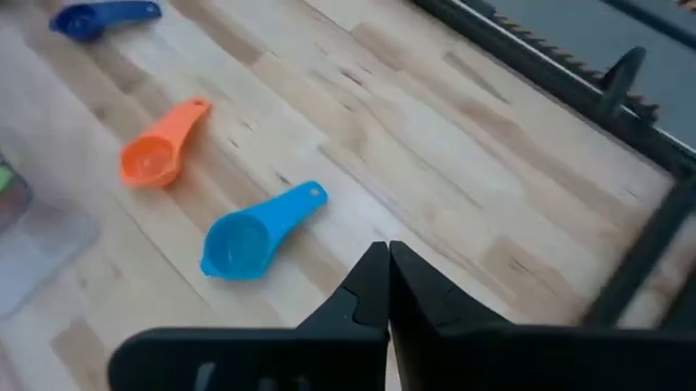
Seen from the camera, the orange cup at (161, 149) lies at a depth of 39 cm.
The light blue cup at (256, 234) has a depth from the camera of 34 cm.
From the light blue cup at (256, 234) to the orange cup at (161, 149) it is 16 cm.
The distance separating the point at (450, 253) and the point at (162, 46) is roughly 45 cm.
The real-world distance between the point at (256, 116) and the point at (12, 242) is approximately 30 cm.
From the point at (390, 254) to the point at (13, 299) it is 45 cm.
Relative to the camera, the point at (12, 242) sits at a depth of 38 cm.
